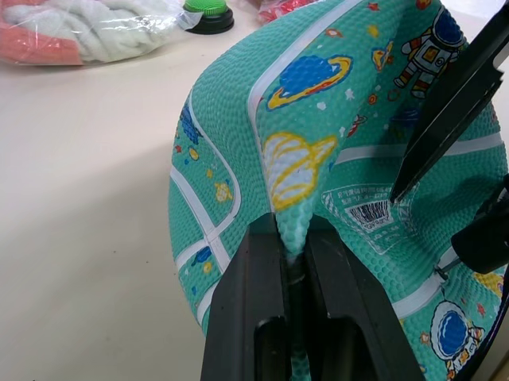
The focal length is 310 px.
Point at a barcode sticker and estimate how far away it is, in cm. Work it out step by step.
Pixel: (374, 216)
Edges: (366, 203), (374, 230)
Apparent size = √((374 - 366)² + (230 - 203)²) = 28 px
Physical size ≈ 1.3 cm
Distance from the camera = focal length · physical size / apparent size = 310 · 1.3 / 28 = 14.4 cm
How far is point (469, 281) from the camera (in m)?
0.14
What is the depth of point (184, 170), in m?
0.14
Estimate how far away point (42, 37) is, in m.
0.32
